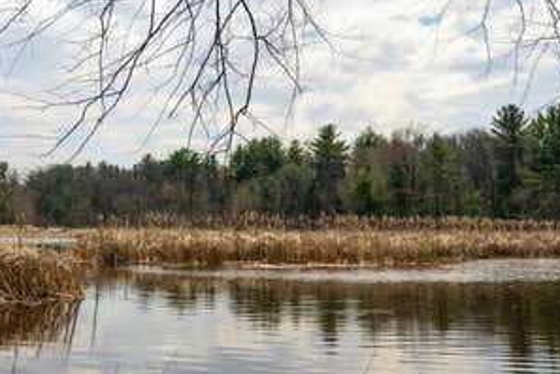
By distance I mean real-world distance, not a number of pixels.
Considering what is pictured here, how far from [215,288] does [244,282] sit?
1430 millimetres

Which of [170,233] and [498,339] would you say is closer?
[498,339]

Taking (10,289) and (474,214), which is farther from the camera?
(474,214)

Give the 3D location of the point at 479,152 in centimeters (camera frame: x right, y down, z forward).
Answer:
(1313, -239, 5440)

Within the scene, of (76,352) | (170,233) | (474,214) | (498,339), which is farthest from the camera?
(474,214)

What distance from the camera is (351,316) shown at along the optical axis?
1027cm

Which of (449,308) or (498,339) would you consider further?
(449,308)

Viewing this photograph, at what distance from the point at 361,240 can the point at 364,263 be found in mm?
858

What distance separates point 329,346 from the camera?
7.78 meters

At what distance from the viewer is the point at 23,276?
37.7 ft

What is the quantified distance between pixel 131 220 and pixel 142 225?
2154 millimetres

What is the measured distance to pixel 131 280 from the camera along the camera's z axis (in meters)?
16.2

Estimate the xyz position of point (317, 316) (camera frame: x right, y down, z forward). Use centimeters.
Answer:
(45, 160, 1021)

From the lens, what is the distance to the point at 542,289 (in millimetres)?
15067

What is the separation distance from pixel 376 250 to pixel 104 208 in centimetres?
4839

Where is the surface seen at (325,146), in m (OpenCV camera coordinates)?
(3.59, -3.32, 65.08)

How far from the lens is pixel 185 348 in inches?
300

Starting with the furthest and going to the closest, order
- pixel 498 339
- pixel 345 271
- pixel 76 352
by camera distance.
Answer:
pixel 345 271, pixel 498 339, pixel 76 352

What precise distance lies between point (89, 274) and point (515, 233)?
16810mm

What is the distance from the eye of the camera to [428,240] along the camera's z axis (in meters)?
25.1

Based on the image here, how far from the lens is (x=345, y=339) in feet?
27.2

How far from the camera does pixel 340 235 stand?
24.6 m

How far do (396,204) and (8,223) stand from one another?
29.1m
